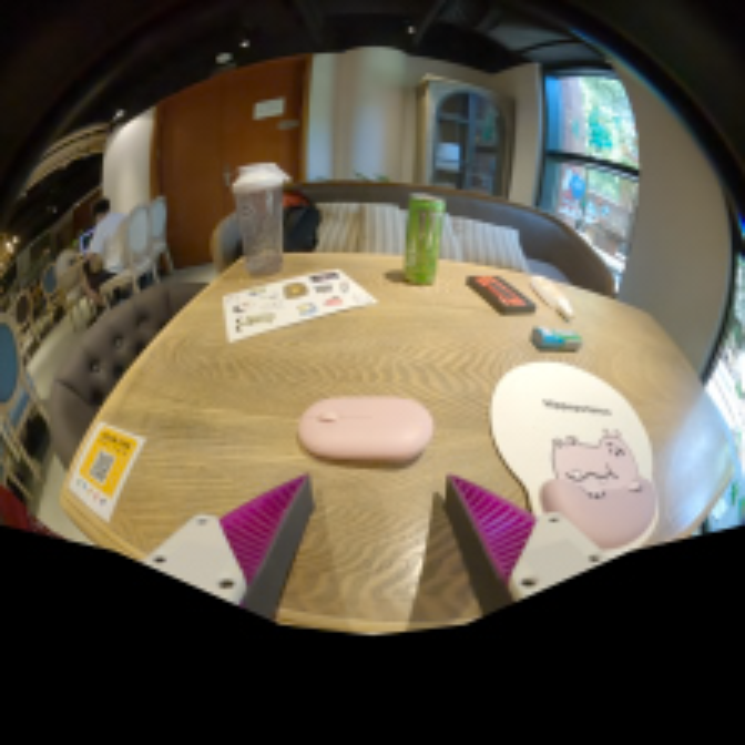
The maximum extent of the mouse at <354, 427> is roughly 0.102 metres.
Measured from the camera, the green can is 0.394 metres away.
